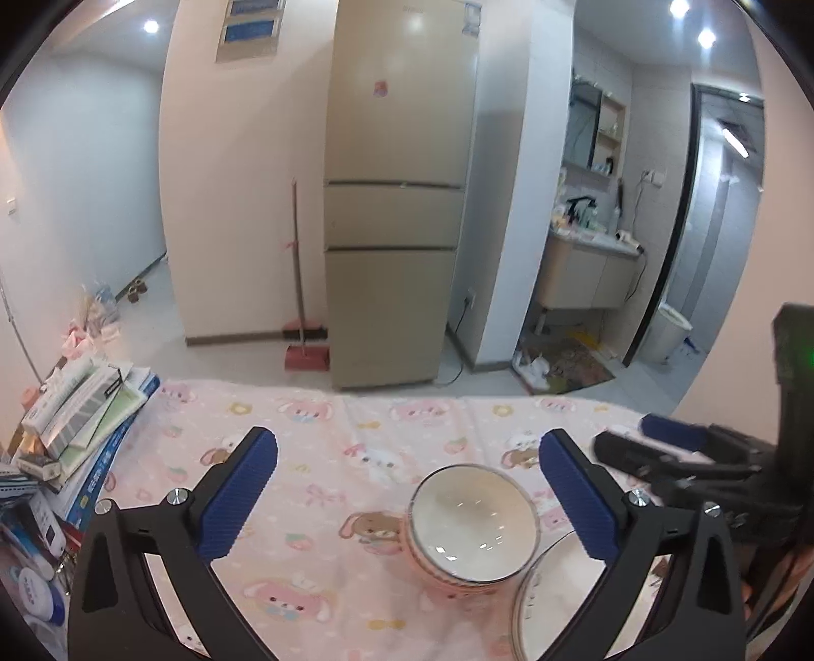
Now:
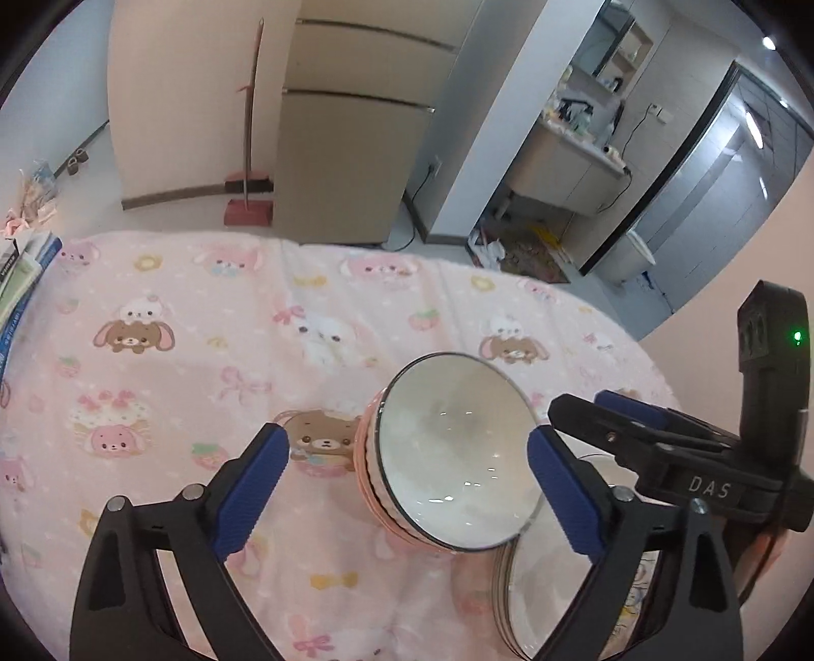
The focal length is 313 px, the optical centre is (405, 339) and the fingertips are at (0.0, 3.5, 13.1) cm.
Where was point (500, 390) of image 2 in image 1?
[501, 485]
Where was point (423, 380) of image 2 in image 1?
[445, 483]
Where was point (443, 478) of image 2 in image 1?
[464, 543]
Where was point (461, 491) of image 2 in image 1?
[478, 552]
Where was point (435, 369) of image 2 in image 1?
[453, 475]
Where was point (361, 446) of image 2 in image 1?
[405, 528]
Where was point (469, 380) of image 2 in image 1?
[478, 481]
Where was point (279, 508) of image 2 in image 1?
[347, 575]
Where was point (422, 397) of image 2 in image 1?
[446, 495]
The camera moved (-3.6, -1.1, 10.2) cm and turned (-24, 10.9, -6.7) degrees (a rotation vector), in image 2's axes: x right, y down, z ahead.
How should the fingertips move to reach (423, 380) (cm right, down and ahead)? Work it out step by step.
In image 1: (445, 483)
Lens distortion: small
Corrected for the turn = (445, 483) rotated by (24, -10.9, 6.7) degrees = (375, 343)
Shift in x = 375 - 423 = -48 px
Pixels from centre = 375 - 405 = -30 px
Depth = (focal length * move right - pixels from centre * move ahead) / shift = (313 * (-3.6) - (-30) * 10.2) / (-48) = (-1126.8 - (-306)) / (-48) = -820.8 / (-48) = 17.1 cm
Right of the camera = (x - centre x) * depth / focal length = (423 - 405) * 17.1 / 313 = 1.0 cm
Down from the camera = (y - centre y) * depth / focal length = (380 - 339) * 17.1 / 313 = 2.2 cm
Offset = (right, down, depth) - fingertips = (1.0, 2.2, 17.1) - (0.0, 3.5, 13.1) = (1.0, -1.3, 4.0) cm
Between the fingers? no
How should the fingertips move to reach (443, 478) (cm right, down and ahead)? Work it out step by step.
In image 1: (464, 543)
Lens distortion: too large to triangulate
Depth by eye: about 17.6 cm
Right of the camera: about 2.3 cm
Down from the camera: about 8.4 cm
Offset = (right, down, depth) - fingertips = (2.3, 8.4, 17.6) - (0.0, 3.5, 13.1) = (2.3, 4.9, 4.5) cm
Between the fingers? no
